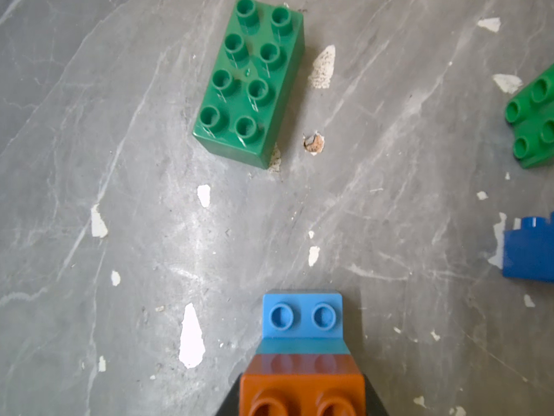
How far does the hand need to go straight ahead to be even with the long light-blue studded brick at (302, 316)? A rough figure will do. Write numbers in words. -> Two centimetres
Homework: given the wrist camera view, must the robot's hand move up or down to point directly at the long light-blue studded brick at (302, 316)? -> Up
